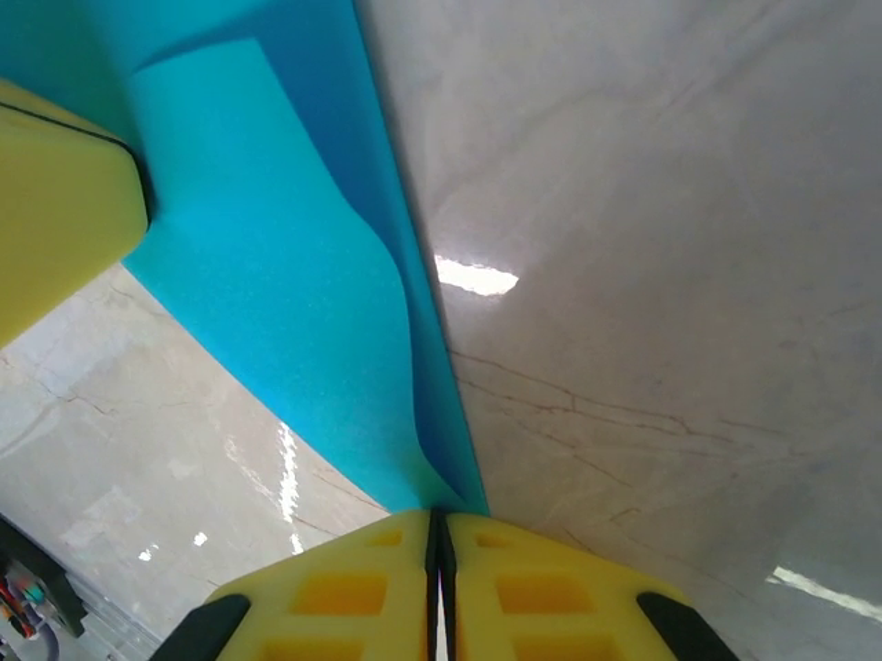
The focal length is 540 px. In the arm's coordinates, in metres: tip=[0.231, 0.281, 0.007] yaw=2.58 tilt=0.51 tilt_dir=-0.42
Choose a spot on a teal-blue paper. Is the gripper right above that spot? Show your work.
Teal-blue paper: at (280, 251)
Going straight down, the gripper lands at: (445, 533)
Error right in the image ≈ -0.025 m
Error up in the image ≈ 0.048 m
Image right, in the arm's axes = (cos(yaw), sin(yaw)) = (cos(2.58), sin(2.58)) = (-0.846, 0.533)
Image up, in the arm's axes = (-sin(yaw), cos(yaw)) = (-0.533, -0.846)
Move = error right * image right + error up * image up = -0.025 * (-0.846, 0.533) + 0.048 * (-0.533, -0.846) = (-0.004, -0.054) m
Goal = tip + move = (0.231, 0.281) + (-0.004, -0.054) = (0.227, 0.227) m
Length of the move = sqrt((-0.004)^2 + (-0.054)^2) = 0.054 m
Lined up (within 0.02 m)? 0.054 >= 0.02, so no
